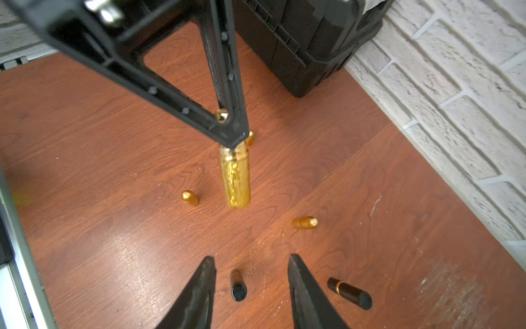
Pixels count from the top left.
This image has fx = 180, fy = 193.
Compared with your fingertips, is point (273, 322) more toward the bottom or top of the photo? bottom
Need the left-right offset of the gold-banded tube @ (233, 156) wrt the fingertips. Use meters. 0.014 meters to the left
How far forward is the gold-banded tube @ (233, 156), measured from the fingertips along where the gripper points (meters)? 0.039 meters
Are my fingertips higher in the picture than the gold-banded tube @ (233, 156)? no
